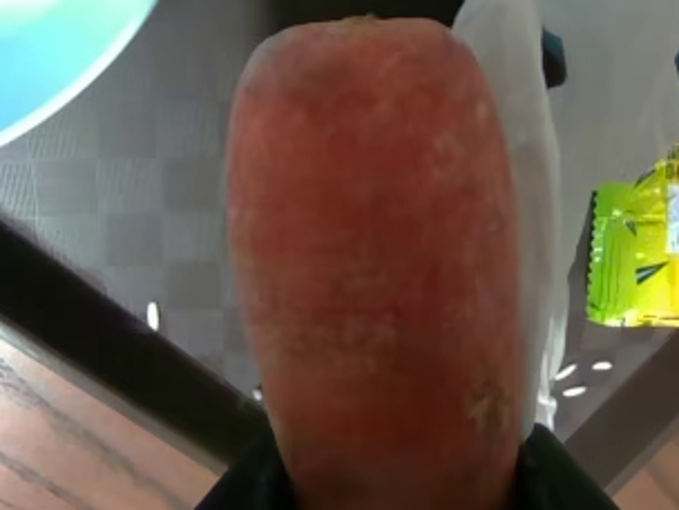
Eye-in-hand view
Prompt: Judging from the image, how far is the surface at 220,244 from the surface at 434,499? A rough figure will do.
Response: ~10 cm

Prompt: For the surface at 376,130 and the surface at 220,244, whose distance to the camera is larger?
Response: the surface at 220,244

Prompt: quick check: the surface at 25,48 or the surface at 208,508 closer to cam?
Response: the surface at 208,508

Prompt: Compute the depth of the surface at 494,502 in camera coordinates. A rough figure will do.
Response: ~8 cm

Prompt: depth from camera for the surface at 434,499
A rough figure will do.
Response: ~8 cm

Prompt: Tell me the distance from the viewpoint to the surface at 494,240. A rough figure will do.
Response: ~7 cm

